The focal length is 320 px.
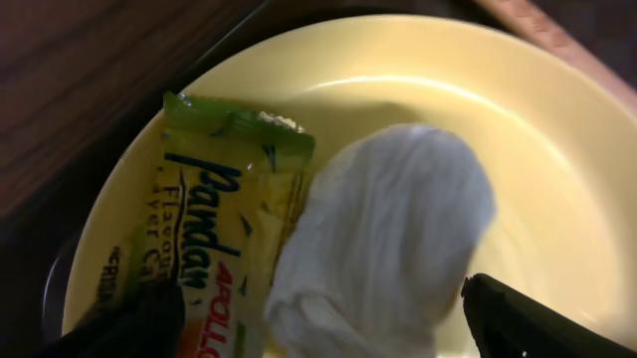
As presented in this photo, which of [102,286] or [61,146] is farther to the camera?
[61,146]

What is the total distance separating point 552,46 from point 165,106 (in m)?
0.108

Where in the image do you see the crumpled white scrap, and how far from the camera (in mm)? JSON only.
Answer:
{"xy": [393, 234], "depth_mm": 91}

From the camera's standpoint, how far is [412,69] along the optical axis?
0.316ft

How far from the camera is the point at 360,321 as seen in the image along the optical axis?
0.087m

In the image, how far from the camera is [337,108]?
99mm

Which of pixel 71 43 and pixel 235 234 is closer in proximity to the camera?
pixel 235 234

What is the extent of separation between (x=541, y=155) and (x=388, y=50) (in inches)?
2.28

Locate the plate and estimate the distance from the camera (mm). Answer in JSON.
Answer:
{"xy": [557, 169], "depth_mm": 100}

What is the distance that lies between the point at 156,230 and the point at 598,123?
5.01 inches

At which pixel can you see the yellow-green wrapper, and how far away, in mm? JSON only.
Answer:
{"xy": [214, 224], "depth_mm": 89}

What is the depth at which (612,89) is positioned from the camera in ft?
0.284

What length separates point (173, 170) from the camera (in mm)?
88

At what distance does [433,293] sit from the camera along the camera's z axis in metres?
0.092

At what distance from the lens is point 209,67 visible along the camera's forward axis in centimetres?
10.9

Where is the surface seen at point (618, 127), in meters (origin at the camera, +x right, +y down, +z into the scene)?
(0.083, -0.014, 0.089)

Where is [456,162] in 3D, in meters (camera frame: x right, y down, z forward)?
(0.039, -0.005, 0.094)

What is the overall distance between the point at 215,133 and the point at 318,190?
3.2 cm

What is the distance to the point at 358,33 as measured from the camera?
9.1 cm
